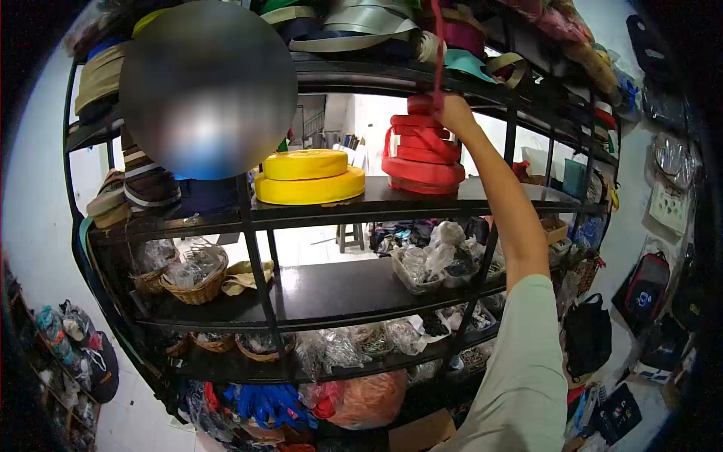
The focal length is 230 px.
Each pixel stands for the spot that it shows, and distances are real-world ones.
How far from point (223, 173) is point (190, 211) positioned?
0.329 ft

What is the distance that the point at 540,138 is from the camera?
1230mm

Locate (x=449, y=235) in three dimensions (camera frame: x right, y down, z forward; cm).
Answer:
(25.0, -0.5, 60.8)

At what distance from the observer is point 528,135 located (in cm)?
121.8

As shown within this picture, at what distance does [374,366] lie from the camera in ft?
2.267

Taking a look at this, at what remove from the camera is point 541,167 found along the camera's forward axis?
1.134m

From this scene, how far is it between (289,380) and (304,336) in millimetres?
177

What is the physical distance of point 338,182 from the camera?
0.407m

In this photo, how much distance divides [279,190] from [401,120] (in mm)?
314

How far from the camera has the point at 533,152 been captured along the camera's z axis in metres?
1.142

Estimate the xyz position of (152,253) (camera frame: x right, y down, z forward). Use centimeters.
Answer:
(-64.3, 5.1, 50.8)

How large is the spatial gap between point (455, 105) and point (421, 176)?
16.6cm

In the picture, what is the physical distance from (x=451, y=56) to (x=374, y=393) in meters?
0.974

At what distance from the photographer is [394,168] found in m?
0.482

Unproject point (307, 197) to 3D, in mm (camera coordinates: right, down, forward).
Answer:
(-89, -69, 396)

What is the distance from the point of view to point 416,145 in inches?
18.57

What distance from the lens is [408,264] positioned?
0.631 metres
